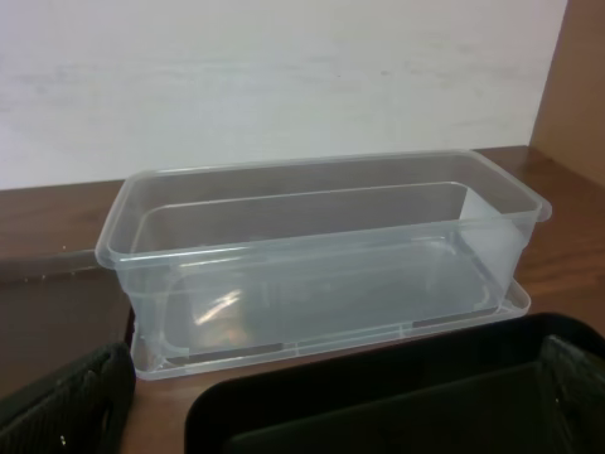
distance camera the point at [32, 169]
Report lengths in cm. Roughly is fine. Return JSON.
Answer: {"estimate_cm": 56}
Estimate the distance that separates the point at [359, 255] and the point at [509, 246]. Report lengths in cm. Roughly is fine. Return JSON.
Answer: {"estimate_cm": 12}
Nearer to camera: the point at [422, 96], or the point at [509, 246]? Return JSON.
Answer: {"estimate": "point at [509, 246]"}
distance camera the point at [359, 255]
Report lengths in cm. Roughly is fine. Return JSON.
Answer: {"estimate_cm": 28}
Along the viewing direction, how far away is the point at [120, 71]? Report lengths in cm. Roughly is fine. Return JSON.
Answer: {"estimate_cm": 52}
